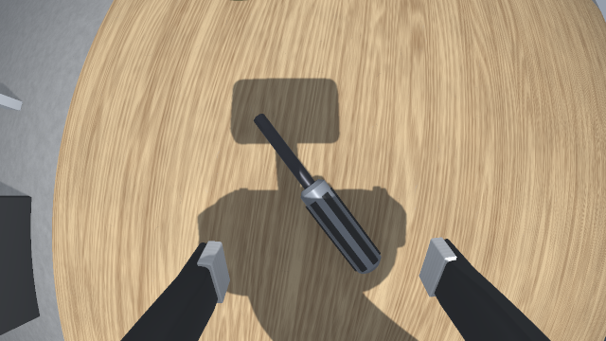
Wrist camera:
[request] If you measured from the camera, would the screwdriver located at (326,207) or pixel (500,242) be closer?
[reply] the screwdriver located at (326,207)
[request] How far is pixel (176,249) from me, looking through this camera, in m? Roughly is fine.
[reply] 0.18 m
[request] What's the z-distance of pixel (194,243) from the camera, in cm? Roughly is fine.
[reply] 18 cm
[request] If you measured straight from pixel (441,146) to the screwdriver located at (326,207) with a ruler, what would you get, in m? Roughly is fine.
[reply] 0.12 m
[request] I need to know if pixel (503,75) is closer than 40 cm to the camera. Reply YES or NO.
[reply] YES
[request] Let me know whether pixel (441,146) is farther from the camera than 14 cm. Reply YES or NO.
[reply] YES
